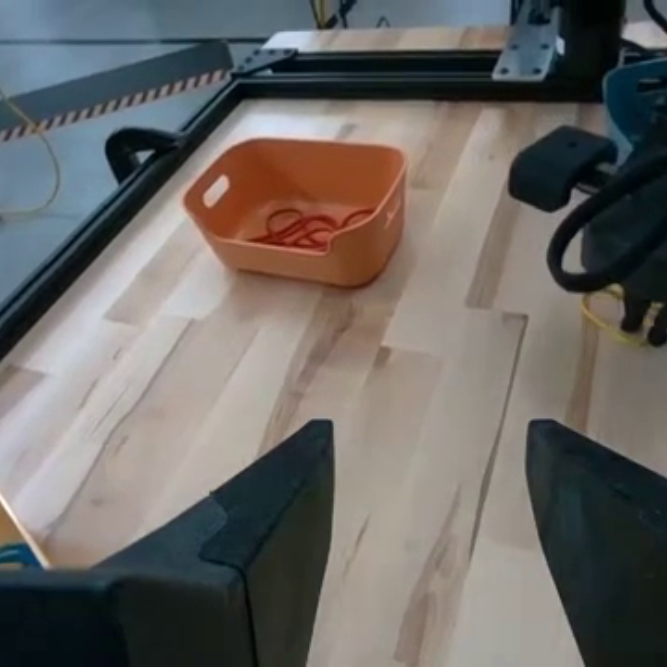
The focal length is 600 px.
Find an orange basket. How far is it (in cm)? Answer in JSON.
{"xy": [295, 201], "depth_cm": 50.1}
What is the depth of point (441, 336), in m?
0.387
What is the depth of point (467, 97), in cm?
58.7
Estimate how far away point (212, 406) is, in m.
0.375
